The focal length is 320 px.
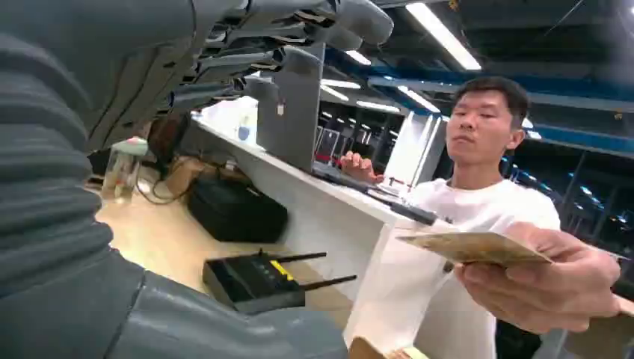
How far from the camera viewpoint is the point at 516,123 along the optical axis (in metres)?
0.72

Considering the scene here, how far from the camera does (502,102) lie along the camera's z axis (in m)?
0.70

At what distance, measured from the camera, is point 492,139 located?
70.8cm

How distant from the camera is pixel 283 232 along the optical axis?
0.86 metres

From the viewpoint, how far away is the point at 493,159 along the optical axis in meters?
0.73

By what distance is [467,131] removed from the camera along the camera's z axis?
72.0 centimetres

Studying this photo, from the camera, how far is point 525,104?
71.4 cm

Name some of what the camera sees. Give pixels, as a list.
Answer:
- router (258, 280)
